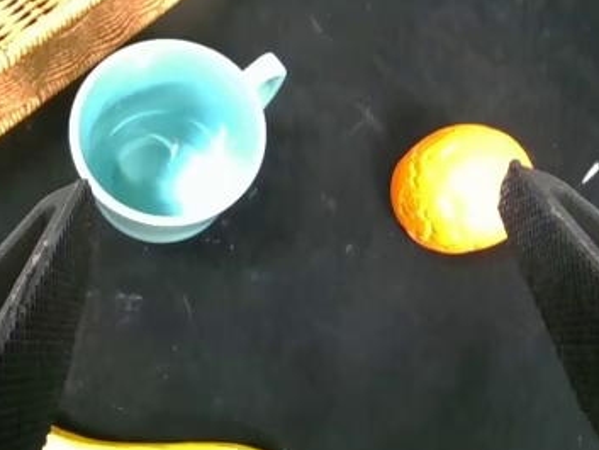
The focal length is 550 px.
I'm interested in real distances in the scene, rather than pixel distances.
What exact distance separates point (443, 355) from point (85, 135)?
0.787ft

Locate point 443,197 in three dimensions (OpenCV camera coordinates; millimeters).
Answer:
(74, -14, 290)

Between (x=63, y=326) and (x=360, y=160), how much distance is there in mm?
269

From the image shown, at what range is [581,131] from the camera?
1.314ft

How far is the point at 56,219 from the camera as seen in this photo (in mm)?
96

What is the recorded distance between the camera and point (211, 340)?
0.300 m

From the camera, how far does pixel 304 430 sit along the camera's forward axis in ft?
1.002

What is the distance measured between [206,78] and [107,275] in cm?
12.1

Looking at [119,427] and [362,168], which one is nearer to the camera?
[119,427]

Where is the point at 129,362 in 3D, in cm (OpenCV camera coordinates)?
(-9.0, 7.3, 28.6)

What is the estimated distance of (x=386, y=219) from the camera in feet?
1.125

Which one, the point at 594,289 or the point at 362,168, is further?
the point at 362,168

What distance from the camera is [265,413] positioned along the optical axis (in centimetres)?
30.1

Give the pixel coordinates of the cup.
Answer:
[167, 138]

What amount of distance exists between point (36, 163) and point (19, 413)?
24.4 cm

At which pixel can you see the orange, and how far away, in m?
(453, 189), 0.289 m

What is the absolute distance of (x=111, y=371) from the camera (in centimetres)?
28.2

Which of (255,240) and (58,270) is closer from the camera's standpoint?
(58,270)

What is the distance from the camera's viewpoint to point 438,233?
300mm
